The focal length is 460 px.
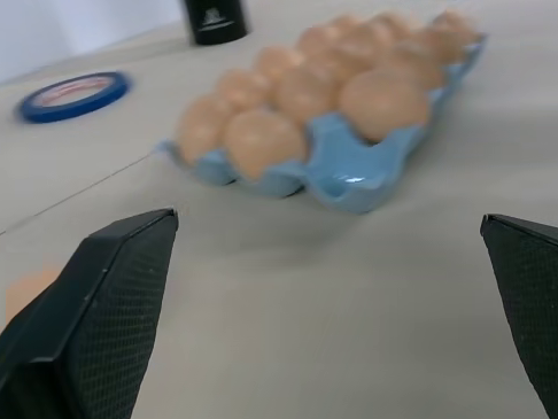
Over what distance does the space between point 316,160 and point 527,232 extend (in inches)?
5.92

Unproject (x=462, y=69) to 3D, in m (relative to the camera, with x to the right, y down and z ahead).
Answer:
(0.124, -0.096, 0.299)

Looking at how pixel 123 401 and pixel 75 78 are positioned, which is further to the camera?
pixel 75 78

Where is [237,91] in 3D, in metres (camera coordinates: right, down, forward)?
(-0.025, -0.072, 0.273)

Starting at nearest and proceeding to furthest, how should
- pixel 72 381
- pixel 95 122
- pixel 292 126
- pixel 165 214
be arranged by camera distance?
1. pixel 72 381
2. pixel 165 214
3. pixel 292 126
4. pixel 95 122

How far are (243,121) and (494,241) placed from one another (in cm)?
16.3

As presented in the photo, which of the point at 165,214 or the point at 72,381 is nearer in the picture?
the point at 72,381

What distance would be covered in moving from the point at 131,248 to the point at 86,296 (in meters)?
0.014

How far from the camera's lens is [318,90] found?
0.834ft

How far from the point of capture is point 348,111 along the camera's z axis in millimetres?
248

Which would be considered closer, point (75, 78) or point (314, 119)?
point (314, 119)

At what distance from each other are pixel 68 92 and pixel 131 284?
0.480m

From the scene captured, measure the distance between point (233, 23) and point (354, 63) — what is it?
0.330m

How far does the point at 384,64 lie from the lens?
27.0 cm

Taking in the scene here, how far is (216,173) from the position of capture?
10.32 inches

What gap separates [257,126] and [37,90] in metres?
0.426

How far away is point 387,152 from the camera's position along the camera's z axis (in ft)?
0.710

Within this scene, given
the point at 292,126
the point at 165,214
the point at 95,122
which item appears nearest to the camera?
the point at 165,214

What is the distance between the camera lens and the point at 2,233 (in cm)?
28.2

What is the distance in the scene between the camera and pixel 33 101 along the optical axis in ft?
1.593

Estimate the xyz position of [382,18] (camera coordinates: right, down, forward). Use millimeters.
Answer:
(80, -147, 340)

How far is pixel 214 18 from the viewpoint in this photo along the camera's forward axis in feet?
1.796

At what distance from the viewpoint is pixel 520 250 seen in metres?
0.085
